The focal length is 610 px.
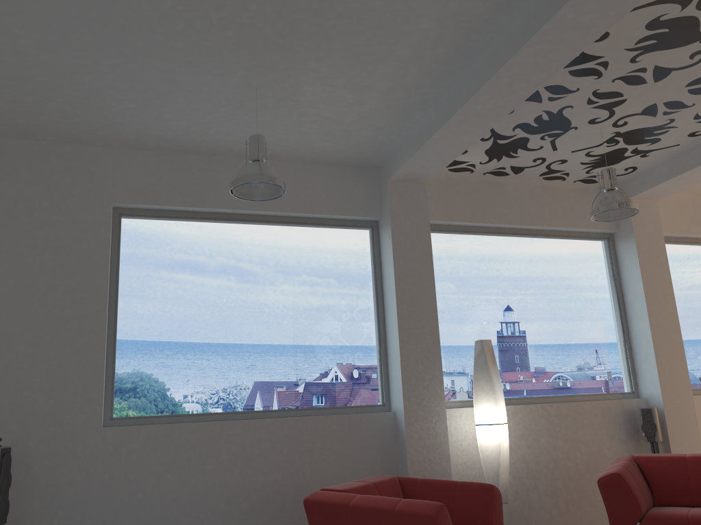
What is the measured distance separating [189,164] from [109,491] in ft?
8.91

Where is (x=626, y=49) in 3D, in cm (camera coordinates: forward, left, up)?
(410, -187, 144)

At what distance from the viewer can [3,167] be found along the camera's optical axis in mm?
4836

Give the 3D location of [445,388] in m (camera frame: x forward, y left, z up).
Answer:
(5.71, -0.89, -1.19)

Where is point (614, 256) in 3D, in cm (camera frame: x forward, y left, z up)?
(670, -291, 7)

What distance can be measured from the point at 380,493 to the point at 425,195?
2782mm

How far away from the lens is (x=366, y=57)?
4.04 m

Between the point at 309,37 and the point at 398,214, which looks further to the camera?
the point at 398,214

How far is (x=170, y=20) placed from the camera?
356cm

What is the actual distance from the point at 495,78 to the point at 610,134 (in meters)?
1.96

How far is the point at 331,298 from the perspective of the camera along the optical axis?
219 inches

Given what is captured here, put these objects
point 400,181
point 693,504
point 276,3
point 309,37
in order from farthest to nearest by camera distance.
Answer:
point 400,181 → point 693,504 → point 309,37 → point 276,3

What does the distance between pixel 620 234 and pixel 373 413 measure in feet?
11.4

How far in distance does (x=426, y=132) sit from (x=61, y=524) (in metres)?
4.02

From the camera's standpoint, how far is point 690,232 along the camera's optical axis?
23.0 feet

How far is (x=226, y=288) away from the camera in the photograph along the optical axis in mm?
5288

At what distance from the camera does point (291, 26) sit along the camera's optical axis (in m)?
3.67

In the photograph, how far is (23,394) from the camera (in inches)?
177

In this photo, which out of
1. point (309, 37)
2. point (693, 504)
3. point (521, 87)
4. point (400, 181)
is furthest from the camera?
point (400, 181)

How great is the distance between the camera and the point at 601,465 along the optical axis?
588 centimetres

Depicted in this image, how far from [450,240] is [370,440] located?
215 cm

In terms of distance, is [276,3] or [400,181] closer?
[276,3]

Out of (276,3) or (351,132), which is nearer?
(276,3)
